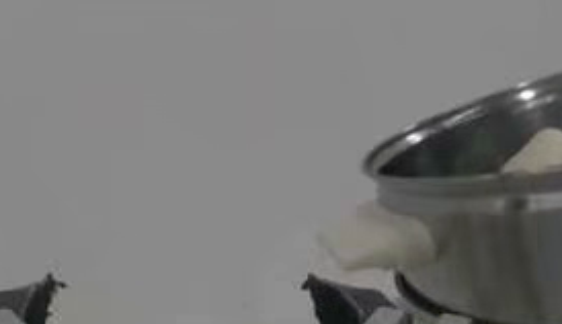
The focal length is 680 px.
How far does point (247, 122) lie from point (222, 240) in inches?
4.76

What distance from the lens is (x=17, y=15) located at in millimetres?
602

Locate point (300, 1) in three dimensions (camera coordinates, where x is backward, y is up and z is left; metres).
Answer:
(-0.662, 0.154, -0.016)

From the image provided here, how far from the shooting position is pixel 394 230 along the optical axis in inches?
13.96

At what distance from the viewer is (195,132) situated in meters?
0.658

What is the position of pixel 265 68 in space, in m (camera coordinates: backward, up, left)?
(-0.665, 0.090, 0.017)

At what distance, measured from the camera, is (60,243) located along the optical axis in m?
0.644

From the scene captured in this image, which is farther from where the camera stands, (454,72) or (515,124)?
(454,72)

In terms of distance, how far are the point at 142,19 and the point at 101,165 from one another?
0.478 ft

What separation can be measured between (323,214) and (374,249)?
1.130 ft

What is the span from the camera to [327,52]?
2.226ft

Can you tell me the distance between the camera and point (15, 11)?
601 millimetres

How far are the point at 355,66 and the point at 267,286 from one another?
9.28 inches

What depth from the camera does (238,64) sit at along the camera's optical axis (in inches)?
25.89

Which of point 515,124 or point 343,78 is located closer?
point 515,124

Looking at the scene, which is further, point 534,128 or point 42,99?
point 42,99

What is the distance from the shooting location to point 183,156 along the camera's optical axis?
659 mm

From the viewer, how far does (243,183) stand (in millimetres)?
676

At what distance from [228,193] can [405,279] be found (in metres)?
0.318

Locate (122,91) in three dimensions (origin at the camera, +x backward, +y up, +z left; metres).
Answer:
(-0.636, 0.068, 0.153)

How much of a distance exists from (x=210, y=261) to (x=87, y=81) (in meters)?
0.217
